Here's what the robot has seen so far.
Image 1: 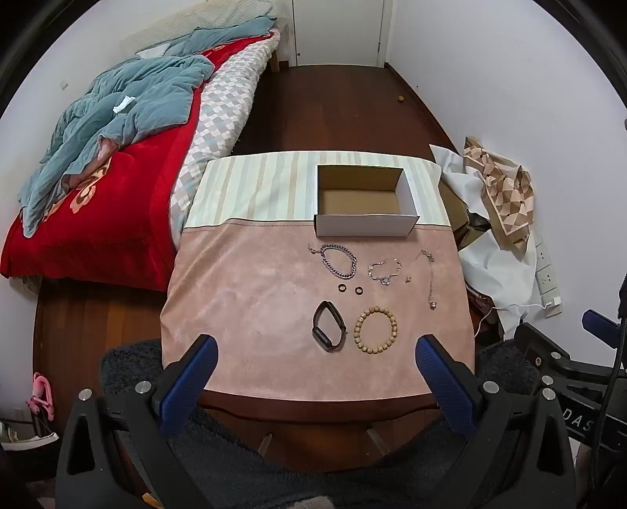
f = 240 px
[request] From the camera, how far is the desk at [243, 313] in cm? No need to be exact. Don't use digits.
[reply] Thirty-nine centimetres.
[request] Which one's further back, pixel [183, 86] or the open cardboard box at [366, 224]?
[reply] Pixel [183, 86].
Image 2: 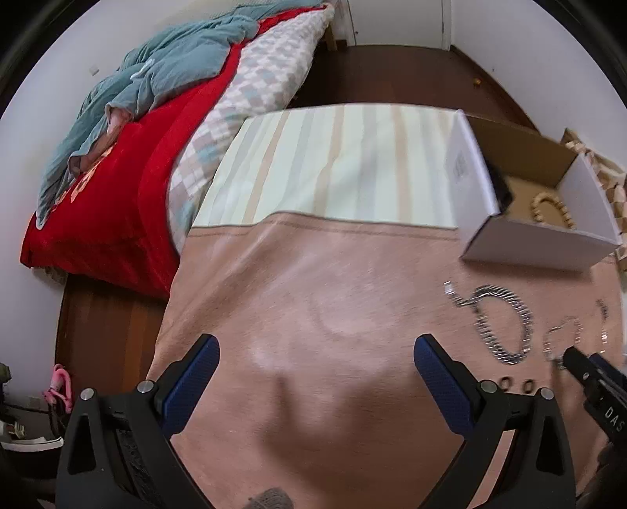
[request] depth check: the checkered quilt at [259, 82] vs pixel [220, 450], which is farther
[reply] The checkered quilt at [259, 82].
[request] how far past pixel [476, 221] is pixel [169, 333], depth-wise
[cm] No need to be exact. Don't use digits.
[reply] Six centimetres.
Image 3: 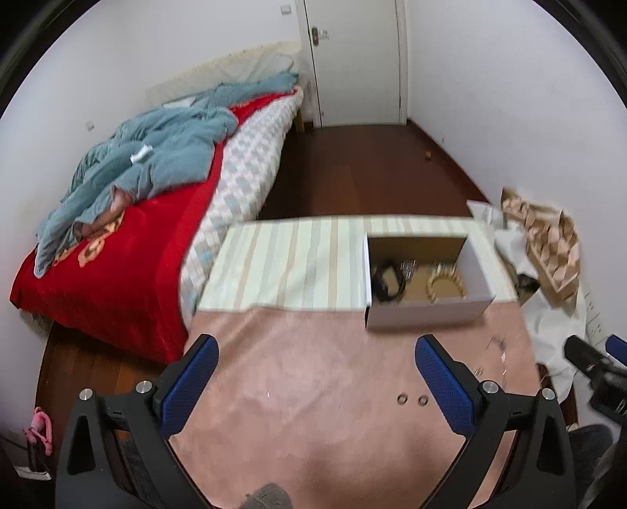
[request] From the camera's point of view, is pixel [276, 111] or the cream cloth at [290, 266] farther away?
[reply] Pixel [276, 111].
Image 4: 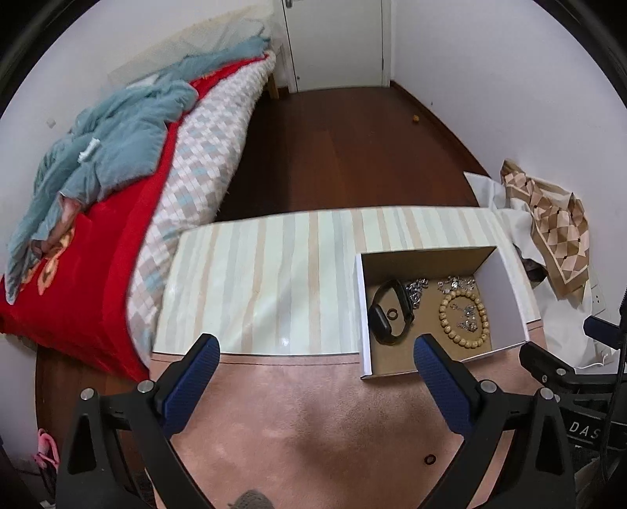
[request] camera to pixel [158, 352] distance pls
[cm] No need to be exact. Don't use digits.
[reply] Twenty-seven centimetres.
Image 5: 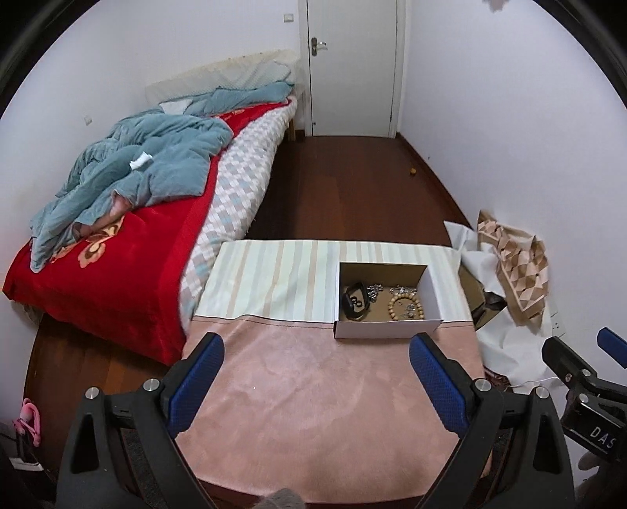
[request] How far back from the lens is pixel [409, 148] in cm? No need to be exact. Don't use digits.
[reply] One hundred ninety-one centimetres.
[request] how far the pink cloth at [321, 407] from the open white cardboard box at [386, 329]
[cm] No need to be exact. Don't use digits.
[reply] Seventeen centimetres.
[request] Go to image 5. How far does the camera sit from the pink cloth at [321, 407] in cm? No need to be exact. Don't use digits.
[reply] Thirty-four centimetres.
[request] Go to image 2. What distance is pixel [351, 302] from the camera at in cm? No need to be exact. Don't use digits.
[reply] Nineteen centimetres.
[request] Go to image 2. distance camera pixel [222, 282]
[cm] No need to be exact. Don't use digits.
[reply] Twenty-one centimetres.
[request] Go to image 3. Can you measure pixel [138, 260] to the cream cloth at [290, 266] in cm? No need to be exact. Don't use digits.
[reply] Thirty-two centimetres.
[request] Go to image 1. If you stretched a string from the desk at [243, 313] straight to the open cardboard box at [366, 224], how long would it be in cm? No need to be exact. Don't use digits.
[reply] Twenty-six centimetres.
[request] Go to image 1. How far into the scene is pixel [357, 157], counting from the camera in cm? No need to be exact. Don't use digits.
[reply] Fifty-four centimetres.
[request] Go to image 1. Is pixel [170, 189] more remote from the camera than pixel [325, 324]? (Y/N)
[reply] Y.
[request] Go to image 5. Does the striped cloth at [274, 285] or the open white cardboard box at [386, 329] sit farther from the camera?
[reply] The striped cloth.
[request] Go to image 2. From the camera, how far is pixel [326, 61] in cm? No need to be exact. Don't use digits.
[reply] One hundred thirty centimetres.
